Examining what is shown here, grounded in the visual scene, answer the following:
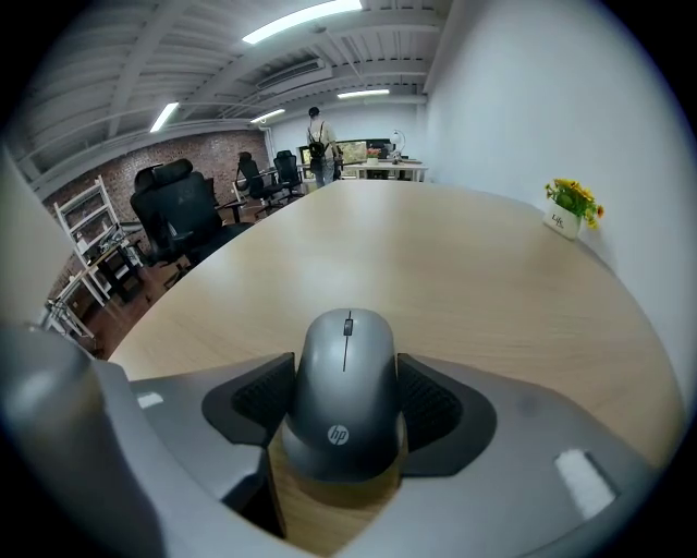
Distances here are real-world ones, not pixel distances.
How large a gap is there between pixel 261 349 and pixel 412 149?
633.2 centimetres

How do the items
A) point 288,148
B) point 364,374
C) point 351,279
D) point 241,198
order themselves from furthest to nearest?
point 288,148 > point 241,198 > point 351,279 > point 364,374

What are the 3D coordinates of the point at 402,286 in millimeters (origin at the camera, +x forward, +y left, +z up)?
(173, -59, -11)

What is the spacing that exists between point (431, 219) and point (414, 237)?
0.10 metres

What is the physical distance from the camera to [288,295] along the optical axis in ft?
0.57

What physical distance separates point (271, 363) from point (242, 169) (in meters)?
3.44

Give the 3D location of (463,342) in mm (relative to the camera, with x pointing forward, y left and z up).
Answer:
(115, -96, -56)

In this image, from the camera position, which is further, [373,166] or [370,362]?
[373,166]

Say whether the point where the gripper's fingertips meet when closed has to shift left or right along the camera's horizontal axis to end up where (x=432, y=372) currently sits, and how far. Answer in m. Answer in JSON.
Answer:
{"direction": "right", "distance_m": 0.047}

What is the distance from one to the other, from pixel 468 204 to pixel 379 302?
0.49 metres

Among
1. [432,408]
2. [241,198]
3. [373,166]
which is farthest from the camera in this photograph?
[241,198]

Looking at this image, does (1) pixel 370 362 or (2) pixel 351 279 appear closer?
(1) pixel 370 362

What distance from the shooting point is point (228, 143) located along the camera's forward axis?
12.783 feet

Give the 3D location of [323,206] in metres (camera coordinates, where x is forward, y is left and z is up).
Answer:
(0.420, 0.065, 0.187)

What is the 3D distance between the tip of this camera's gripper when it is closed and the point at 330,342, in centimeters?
2.0

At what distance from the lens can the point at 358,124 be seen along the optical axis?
14.115 feet

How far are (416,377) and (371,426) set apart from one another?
0.112 ft

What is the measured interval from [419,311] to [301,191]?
5.02m

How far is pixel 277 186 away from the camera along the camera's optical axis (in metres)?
2.81

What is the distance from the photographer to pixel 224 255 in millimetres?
257

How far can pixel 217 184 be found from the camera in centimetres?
405.4

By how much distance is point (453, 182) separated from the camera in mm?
1804

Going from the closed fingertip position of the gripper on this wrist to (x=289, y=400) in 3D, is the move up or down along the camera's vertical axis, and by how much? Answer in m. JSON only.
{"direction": "down", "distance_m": 0.020}

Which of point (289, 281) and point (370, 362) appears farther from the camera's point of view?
point (289, 281)

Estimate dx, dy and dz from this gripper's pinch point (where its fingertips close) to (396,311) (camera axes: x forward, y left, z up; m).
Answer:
(0.041, -0.052, 0.020)

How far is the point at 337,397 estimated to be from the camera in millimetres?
72

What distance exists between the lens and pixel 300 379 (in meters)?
0.08
